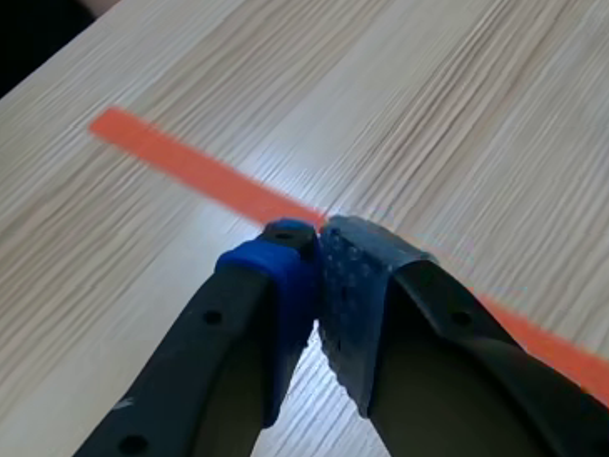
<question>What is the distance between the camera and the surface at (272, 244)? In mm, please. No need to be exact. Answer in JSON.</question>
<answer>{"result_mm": 110}</answer>
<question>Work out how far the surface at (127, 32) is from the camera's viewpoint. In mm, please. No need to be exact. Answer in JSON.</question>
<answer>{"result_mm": 383}</answer>
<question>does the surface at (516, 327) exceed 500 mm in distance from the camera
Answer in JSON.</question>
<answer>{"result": false}</answer>
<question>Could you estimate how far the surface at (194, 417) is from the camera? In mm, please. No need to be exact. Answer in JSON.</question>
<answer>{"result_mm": 69}</answer>
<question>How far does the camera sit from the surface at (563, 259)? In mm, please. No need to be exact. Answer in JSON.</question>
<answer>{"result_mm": 270}</answer>
